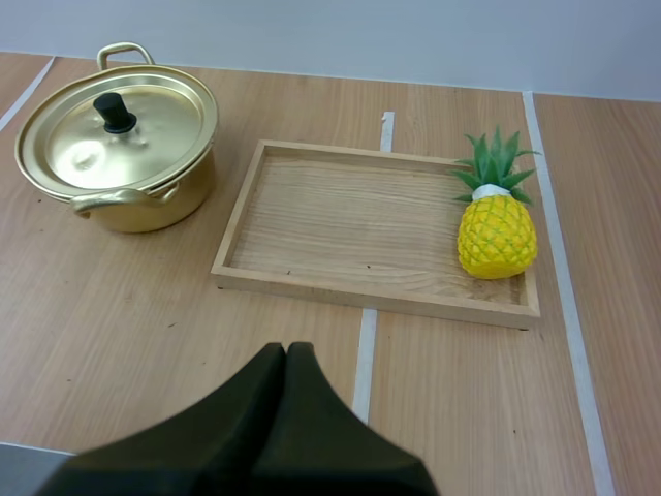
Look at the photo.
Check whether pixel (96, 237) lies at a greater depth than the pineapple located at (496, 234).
Yes
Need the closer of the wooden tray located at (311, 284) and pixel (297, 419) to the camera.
Pixel (297, 419)
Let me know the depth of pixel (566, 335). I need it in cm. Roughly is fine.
32 cm
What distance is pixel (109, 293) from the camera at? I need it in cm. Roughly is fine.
34 cm
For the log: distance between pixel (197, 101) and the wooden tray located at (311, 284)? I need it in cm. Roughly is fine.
20 cm
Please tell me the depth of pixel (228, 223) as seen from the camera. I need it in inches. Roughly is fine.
14 in
